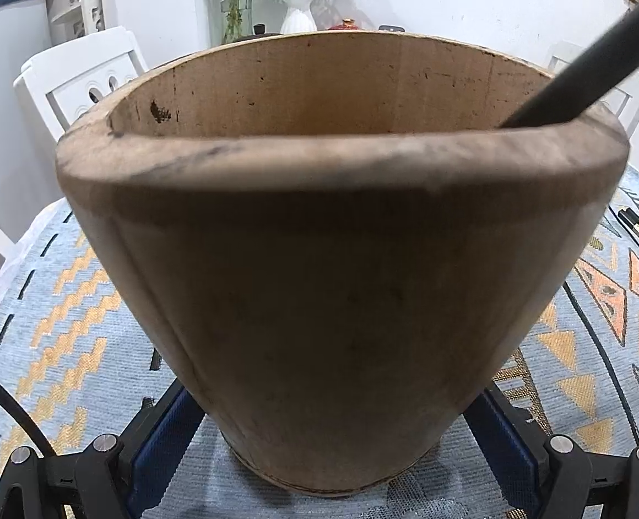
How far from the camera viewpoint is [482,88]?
6.9 cm

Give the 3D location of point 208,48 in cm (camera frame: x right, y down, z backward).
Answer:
(-27.4, -52.0, -68.4)

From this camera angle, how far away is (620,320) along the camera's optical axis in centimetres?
14.5

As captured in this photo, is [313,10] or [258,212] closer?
[258,212]

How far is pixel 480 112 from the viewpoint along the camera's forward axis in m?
0.072

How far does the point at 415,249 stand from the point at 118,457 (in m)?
0.079

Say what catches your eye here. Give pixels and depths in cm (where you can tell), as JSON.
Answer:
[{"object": "wooden utensil holder", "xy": [335, 269], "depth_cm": 3.0}, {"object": "black handle", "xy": [611, 49]}]

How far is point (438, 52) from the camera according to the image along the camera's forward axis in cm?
7.3

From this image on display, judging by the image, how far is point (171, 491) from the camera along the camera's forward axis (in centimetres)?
10.0

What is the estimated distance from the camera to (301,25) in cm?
67.1

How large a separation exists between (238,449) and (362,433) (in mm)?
54

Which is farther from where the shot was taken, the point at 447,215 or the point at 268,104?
the point at 268,104

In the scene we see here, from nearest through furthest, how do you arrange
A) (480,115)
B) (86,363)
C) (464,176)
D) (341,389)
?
(464,176), (341,389), (480,115), (86,363)

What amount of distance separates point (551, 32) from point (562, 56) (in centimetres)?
23.9

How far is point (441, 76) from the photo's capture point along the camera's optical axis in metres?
0.076

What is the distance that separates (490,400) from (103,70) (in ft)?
2.123

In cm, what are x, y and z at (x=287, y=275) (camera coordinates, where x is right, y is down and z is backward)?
(-0.3, 0.1, -3.1)

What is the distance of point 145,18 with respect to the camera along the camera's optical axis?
1.813ft
